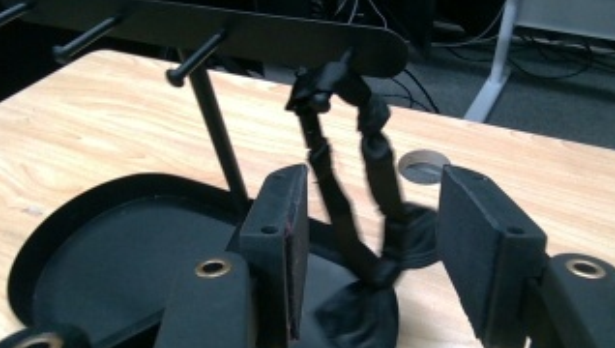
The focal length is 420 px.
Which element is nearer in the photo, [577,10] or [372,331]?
[372,331]

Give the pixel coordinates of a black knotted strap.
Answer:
(356, 194)

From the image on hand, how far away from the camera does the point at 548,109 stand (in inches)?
56.82

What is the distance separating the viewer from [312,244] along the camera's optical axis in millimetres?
325

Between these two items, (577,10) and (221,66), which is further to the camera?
(221,66)

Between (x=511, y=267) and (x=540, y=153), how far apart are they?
0.36 m

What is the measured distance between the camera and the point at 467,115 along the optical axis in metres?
1.43

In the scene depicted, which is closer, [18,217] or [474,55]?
[18,217]

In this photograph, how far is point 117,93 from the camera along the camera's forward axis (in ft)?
1.84

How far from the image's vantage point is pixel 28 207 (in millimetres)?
417

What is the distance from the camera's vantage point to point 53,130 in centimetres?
51.4

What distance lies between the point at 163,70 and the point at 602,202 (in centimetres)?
53.9

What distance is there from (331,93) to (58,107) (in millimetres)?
504

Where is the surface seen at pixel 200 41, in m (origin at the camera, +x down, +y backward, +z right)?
(-0.067, -0.220, -0.054)

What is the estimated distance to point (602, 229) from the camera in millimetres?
308

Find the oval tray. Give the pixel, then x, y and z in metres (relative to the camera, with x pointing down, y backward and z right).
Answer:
(76, 273), at (0.079, -0.345, -0.183)

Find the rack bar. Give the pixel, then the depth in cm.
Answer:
(221, 28), 20.8 cm

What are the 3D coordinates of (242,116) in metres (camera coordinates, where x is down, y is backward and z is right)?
(-0.064, -0.486, -0.072)

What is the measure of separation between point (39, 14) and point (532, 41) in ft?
6.38

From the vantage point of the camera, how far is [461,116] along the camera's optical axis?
4.871 feet
